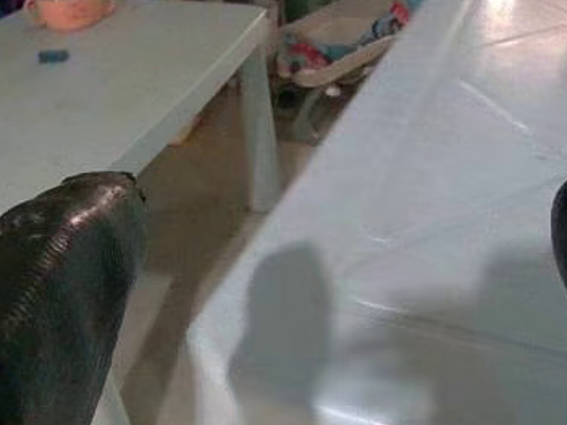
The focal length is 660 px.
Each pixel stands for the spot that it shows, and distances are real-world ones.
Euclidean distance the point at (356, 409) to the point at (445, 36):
25.5 centimeters
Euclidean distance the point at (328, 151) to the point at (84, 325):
17.9 centimeters
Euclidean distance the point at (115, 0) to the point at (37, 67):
32.1 centimeters
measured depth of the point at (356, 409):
15.3 centimeters
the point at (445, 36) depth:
35.2 centimeters
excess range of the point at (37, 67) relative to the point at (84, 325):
94.9 centimeters
